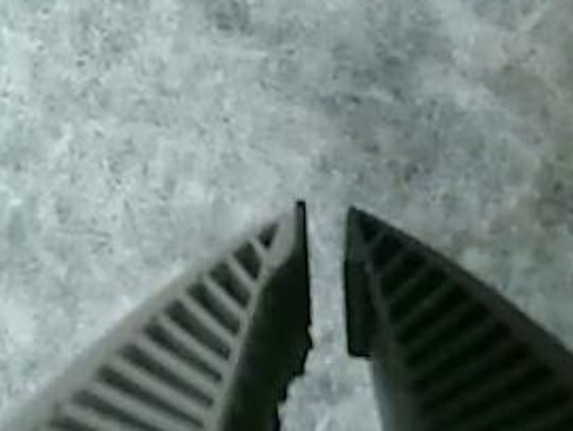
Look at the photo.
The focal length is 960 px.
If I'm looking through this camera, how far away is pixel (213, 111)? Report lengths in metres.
The camera is 0.162 m from pixel (213, 111).
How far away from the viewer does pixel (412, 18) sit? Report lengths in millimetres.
143 mm.
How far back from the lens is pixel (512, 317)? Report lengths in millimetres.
I'd say 105 mm.
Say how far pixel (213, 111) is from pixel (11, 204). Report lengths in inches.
Roughly 1.9 in in a straight line.
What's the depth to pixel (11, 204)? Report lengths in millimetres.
That's 185 mm.
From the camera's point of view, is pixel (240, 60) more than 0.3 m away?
no
